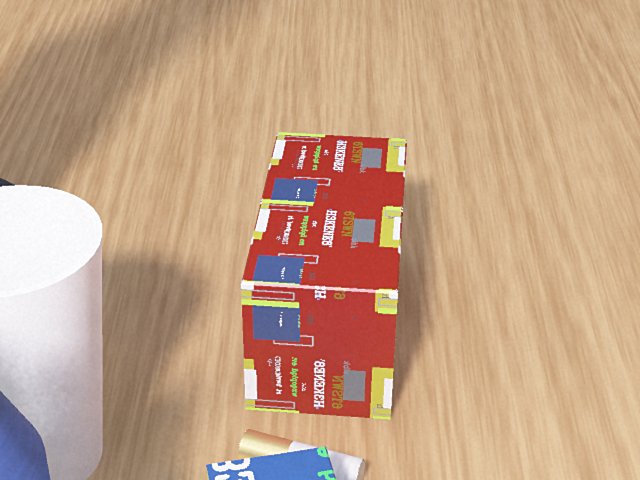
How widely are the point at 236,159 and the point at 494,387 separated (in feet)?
0.751

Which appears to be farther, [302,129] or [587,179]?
[302,129]

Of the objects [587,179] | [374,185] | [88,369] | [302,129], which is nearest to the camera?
[88,369]

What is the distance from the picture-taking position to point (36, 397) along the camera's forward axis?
0.436m

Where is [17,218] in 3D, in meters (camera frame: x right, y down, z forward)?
(-0.117, -0.008, 0.462)

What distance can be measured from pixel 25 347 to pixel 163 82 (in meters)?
0.368

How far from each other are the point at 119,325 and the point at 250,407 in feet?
0.284

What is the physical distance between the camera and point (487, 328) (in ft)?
1.844

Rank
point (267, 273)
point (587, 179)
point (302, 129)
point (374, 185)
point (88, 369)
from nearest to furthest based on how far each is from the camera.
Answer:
point (88, 369) < point (267, 273) < point (374, 185) < point (587, 179) < point (302, 129)

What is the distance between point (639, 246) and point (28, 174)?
0.336m

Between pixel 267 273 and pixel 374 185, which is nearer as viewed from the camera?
pixel 267 273

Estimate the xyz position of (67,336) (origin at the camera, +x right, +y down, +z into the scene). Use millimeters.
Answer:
(-91, 35, 427)

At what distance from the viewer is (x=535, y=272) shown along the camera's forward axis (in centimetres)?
59.8

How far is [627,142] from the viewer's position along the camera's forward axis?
0.704m

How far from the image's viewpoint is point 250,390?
50.8 cm

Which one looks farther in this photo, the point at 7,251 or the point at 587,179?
the point at 587,179

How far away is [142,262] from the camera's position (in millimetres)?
603

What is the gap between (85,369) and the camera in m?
0.447

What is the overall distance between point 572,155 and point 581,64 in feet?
0.389

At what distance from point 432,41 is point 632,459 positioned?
394 millimetres

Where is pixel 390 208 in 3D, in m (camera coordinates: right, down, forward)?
(0.031, -0.014, 0.519)

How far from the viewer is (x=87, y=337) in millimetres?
439

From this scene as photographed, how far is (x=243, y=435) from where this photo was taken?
48.3 cm
